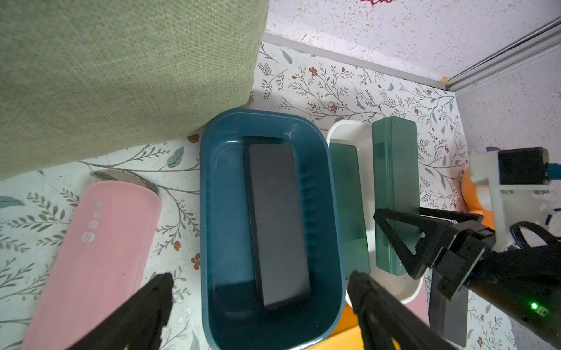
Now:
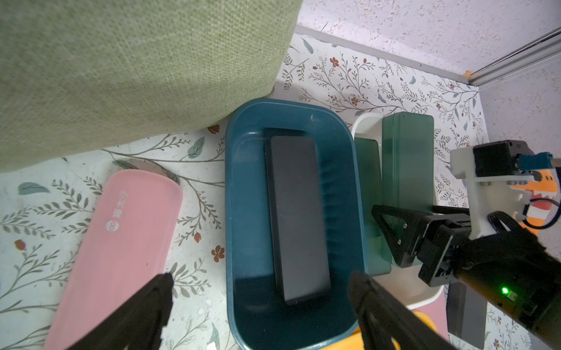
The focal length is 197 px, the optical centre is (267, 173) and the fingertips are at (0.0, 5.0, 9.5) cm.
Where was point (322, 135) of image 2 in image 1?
[299, 142]
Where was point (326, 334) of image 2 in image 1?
[303, 337]
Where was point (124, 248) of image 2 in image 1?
[101, 259]
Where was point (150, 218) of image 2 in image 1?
[127, 228]
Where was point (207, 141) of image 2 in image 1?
[186, 150]
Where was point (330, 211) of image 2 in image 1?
[310, 216]
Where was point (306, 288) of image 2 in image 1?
[286, 292]
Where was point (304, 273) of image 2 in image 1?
[284, 277]
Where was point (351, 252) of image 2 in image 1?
[329, 255]
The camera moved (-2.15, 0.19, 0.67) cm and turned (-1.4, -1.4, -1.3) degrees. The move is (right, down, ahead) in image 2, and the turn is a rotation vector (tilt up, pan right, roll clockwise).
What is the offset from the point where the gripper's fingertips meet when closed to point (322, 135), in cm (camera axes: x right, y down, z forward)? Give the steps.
Same point in image 1: (299, 142)
Lens distortion: small
Corrected for the turn = (299, 142) rotated by (1.4, 1.4, 1.3) degrees = (305, 138)
Disparity in x = 305 - 322 = -17 px
Pixels from centre = 305 - 267 = 38 px
Depth = (focal length · move right - pixels from centre · move ahead) / disparity = (197 · (-2.15) - 38 · 0.67) / (-17) = (-423.55 - 25.46) / (-17) = -449.01 / (-17) = 26.4 cm
Right of the camera ≈ 7.5 cm
Down from the camera ≈ -4.9 cm
From the fingertips = (right, down, depth) - fingertips = (7.5, -4.9, 26.4) - (0.0, 5.0, 9.5) = (7.5, -9.9, 16.9) cm
If I closed now, would that point be between the fingertips? no
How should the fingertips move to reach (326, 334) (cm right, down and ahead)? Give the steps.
Same point in image 1: (303, 337)
Lens distortion: small
Corrected for the turn = (303, 337) rotated by (1.4, 1.4, 1.3) degrees = (304, 331)
Disparity in x = 304 - 326 = -22 px
Pixels from centre = 304 - 267 = 37 px
Depth = (focal length · move right - pixels from centre · move ahead) / disparity = (197 · (-2.15) - 37 · 0.67) / (-22) = (-423.55 - 24.79) / (-22) = -448.34 / (-22) = 20.4 cm
Right of the camera ≈ 6.3 cm
Down from the camera ≈ 15.7 cm
From the fingertips = (right, down, depth) - fingertips = (6.3, 15.7, 20.4) - (0.0, 5.0, 9.5) = (6.3, 10.7, 10.9) cm
If I closed now, would that point be between the fingertips? no
